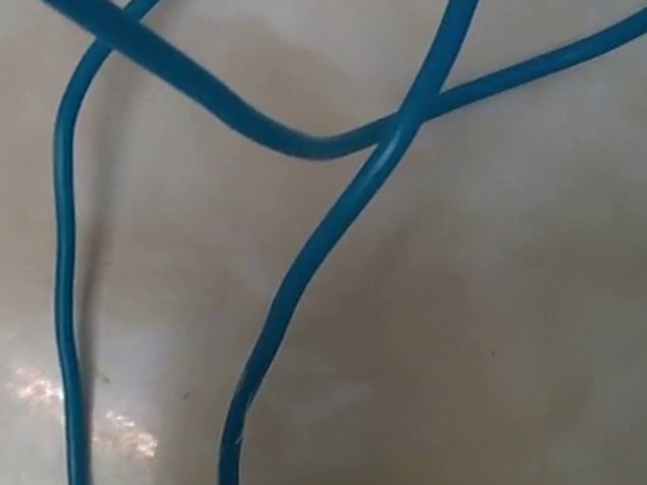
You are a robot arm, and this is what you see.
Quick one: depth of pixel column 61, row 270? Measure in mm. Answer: 106 millimeters.
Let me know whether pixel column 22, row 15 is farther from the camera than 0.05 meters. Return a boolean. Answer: True
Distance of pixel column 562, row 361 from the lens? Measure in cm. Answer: 10.2 centimeters.
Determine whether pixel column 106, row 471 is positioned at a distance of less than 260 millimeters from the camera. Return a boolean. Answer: True
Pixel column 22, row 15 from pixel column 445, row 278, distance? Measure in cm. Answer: 7.5 centimeters.
